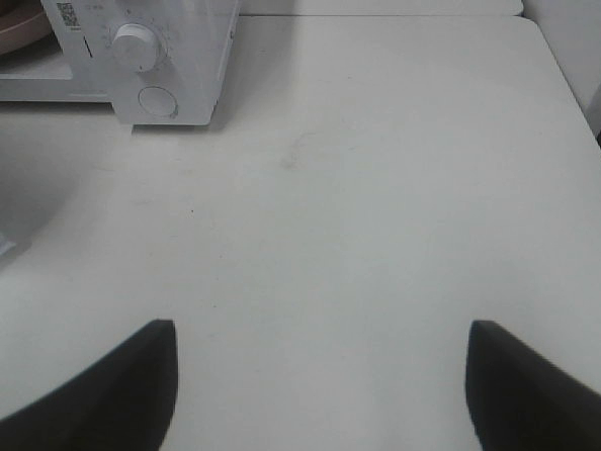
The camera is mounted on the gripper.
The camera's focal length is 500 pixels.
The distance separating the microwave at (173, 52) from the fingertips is 400 mm.
